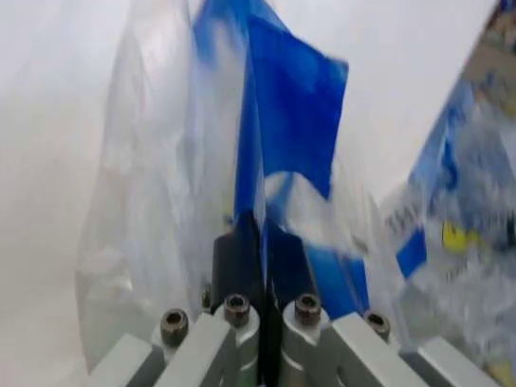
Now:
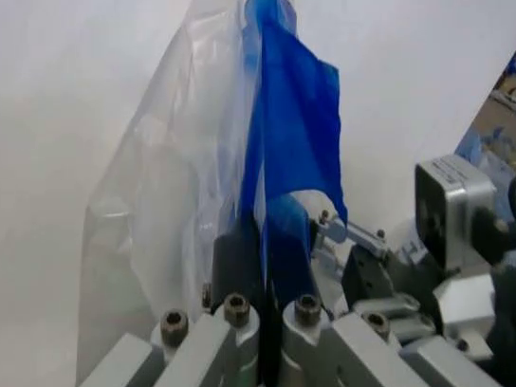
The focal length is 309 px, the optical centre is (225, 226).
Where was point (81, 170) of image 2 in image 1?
[54, 189]
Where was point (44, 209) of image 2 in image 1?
[21, 233]
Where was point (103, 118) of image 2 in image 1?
[71, 133]
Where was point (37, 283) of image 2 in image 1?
[24, 306]
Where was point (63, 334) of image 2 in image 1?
[57, 350]
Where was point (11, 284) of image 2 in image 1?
out of view
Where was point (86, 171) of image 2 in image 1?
[60, 189]
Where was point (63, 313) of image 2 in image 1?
[55, 330]
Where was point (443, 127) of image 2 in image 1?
[430, 85]
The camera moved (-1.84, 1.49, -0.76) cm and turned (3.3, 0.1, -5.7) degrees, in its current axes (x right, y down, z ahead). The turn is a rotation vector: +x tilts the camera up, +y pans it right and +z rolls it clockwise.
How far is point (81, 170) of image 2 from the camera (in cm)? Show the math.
Same point in image 1: (54, 189)
Lens distortion: small, but non-square pixels can throw off triangulation
Depth by eye ≈ 29.3 cm
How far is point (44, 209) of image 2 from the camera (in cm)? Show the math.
Same point in image 1: (21, 233)
Lens distortion: small
With the camera's turn undone = (21, 233) rotated by (-3.3, -0.1, 5.7) degrees = (19, 230)
Parallax in x = 19 - 44 = -25 px
Pixels from centre = 19 - 225 = -206 px
Depth = (focal length · move right - pixels from centre · move ahead) / parallax = (309 · (-1.84) - (-206) · (-0.76)) / (-25) = (-568.56 - 156.56) / (-25) = -725.12 / (-25) = 29.0 cm
